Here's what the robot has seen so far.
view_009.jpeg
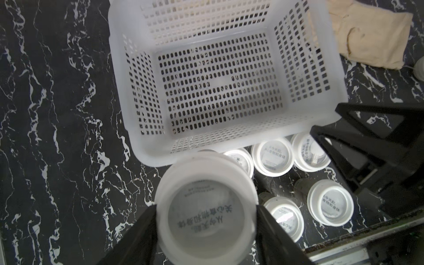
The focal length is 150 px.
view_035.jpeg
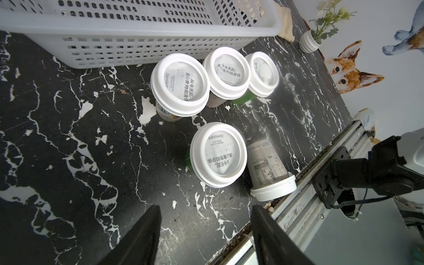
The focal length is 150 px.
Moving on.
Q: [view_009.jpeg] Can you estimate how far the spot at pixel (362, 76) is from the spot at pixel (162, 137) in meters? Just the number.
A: 0.475
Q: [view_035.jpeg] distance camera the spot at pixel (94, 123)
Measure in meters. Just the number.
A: 0.187
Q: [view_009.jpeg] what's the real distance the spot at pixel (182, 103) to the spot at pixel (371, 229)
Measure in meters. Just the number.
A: 0.494
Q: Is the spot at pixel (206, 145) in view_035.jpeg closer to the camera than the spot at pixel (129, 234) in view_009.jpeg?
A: No.
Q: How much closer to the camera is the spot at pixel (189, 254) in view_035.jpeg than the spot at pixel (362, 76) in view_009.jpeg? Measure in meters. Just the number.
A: 0.150
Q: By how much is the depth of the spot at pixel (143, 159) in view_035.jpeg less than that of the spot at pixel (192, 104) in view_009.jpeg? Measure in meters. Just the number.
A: 0.122
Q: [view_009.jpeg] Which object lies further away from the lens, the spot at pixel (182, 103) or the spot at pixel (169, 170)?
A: spot at pixel (182, 103)
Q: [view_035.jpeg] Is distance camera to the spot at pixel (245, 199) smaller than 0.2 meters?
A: No.
